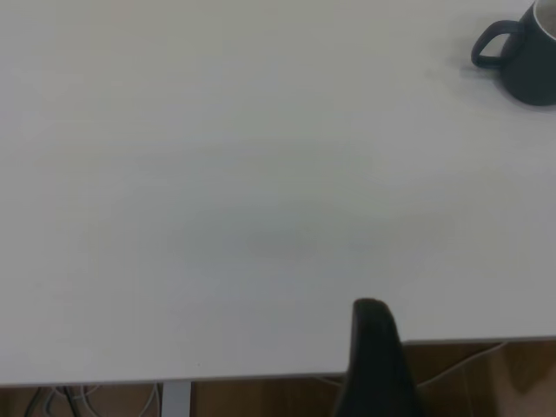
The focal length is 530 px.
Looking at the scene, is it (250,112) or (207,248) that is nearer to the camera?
(207,248)

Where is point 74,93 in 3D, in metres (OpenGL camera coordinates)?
(-0.218, 0.127, -0.560)

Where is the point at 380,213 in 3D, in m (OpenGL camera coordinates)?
(0.093, 0.002, -0.508)

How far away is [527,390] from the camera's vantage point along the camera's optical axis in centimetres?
139.4

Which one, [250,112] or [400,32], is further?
[400,32]

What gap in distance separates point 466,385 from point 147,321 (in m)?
1.165

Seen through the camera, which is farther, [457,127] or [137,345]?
[457,127]

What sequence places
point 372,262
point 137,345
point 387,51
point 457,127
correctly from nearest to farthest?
point 137,345 < point 372,262 < point 457,127 < point 387,51

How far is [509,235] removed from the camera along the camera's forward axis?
50.0 centimetres

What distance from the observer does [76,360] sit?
445 mm

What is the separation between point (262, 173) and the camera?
524mm

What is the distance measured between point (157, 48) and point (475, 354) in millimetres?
1200

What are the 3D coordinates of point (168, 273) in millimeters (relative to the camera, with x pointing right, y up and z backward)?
(-103, -52, -478)

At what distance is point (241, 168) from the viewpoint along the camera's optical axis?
52.6 centimetres

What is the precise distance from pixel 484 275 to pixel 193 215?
0.894 feet

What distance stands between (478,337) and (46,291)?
0.376 m

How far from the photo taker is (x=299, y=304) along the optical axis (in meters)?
0.468

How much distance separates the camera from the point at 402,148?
53.9 centimetres

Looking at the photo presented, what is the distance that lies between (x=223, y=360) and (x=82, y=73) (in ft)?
1.121

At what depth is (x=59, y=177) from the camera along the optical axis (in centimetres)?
51.7

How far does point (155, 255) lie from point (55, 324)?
10.0 centimetres

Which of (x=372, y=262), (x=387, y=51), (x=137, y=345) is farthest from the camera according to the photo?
(x=387, y=51)

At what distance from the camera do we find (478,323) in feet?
1.526
